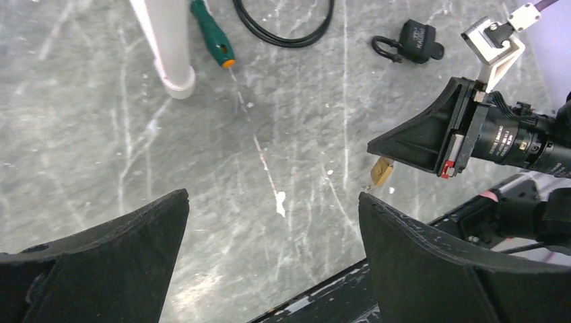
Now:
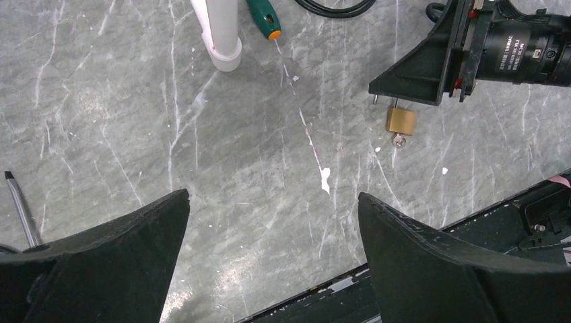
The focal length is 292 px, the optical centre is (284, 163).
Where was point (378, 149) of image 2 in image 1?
[330, 171]
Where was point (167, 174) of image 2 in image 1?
[117, 204]
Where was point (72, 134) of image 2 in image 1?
[8, 164]
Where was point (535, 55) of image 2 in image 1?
moved
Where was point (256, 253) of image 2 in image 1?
[212, 280]
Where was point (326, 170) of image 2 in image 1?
[281, 194]
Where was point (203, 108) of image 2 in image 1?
[156, 135]
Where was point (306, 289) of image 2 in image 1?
[264, 312]
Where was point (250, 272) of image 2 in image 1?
[206, 299]
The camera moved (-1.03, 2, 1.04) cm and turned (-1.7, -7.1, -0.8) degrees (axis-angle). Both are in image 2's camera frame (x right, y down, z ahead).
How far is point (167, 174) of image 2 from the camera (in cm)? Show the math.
Same point in image 1: (117, 204)
Lens distortion: small
With the camera's turn undone = (117, 204) rotated by (1.7, 7.1, 0.8) degrees = (162, 191)
Disparity in y = 191 - 174 = 17 px
Pixels from centre = 191 - 163 = 28 px
Depth = (focal length * move down - pixels from centre * move ahead) / disparity = (292 * 2 - 28 * 1.04) / 17 = (584 - 29.12) / 17 = 554.88 / 17 = 32.6 cm
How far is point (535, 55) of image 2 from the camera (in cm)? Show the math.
Same point in image 1: it moved, so can't triangulate
Estimated depth ~ 25.2 cm
